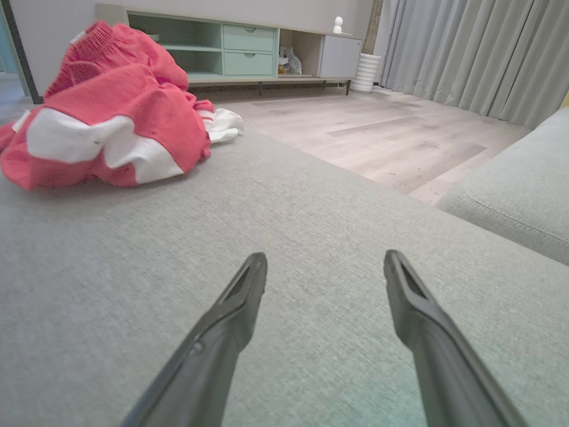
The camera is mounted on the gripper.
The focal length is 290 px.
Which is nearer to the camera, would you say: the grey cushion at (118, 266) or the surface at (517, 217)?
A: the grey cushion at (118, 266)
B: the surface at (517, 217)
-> A
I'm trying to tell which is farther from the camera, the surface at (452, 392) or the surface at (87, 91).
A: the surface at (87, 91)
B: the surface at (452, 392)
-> A
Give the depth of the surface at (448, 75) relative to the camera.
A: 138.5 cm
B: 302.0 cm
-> B
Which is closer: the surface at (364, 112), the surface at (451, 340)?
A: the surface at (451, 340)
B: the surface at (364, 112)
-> A
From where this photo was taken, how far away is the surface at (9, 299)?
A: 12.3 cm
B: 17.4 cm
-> B
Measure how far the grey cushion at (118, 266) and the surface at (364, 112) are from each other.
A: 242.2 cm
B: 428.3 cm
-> A
